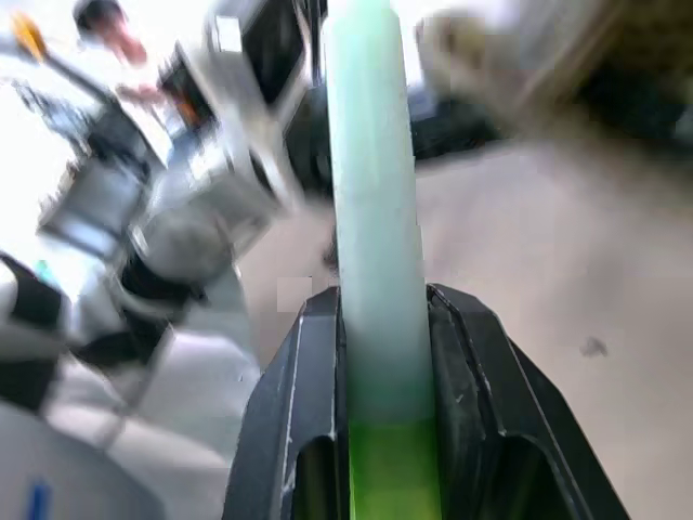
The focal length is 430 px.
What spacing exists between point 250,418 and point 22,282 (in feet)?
0.97

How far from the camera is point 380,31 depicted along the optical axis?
0.285 feet

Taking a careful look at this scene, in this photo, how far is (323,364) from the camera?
6.7 centimetres

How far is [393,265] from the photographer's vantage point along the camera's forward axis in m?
0.08

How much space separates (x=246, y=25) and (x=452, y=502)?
4.72 inches

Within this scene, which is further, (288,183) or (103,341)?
(103,341)

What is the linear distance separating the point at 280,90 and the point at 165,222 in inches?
4.68

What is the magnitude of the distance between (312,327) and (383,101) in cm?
4.6

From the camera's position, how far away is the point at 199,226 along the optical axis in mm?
221

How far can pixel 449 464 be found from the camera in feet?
0.21

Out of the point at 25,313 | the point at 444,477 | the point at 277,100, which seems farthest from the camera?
the point at 25,313

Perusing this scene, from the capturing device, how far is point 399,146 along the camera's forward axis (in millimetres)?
85

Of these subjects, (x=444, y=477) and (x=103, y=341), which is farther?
(x=103, y=341)

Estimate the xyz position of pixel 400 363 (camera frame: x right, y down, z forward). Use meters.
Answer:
(0.010, 0.018, 0.074)

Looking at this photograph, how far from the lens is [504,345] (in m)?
0.07

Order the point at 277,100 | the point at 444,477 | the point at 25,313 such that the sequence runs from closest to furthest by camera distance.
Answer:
the point at 444,477 → the point at 277,100 → the point at 25,313

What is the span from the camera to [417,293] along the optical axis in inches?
3.07

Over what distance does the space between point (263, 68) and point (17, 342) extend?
9.75 inches

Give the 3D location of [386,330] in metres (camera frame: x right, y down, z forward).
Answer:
(0.008, 0.012, 0.075)

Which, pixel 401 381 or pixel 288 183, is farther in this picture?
pixel 288 183

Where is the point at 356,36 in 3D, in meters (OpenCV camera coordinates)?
(0.003, -0.045, 0.086)

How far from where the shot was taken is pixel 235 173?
0.17m

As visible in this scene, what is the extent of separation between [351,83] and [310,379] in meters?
0.06
